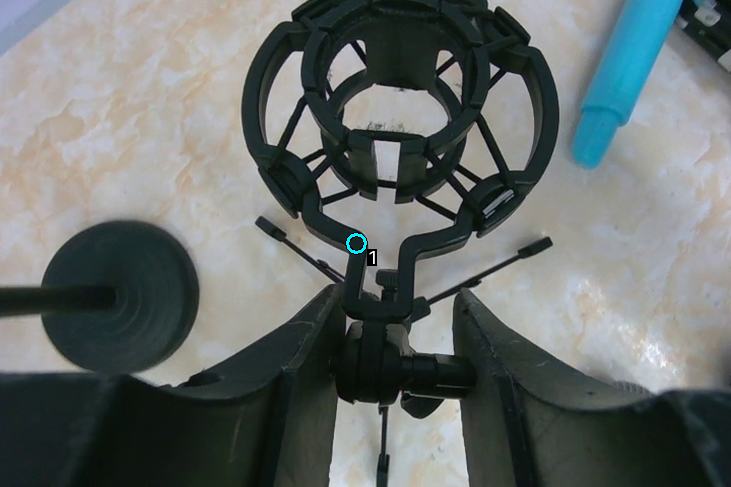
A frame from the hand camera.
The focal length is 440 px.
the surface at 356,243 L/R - Left.
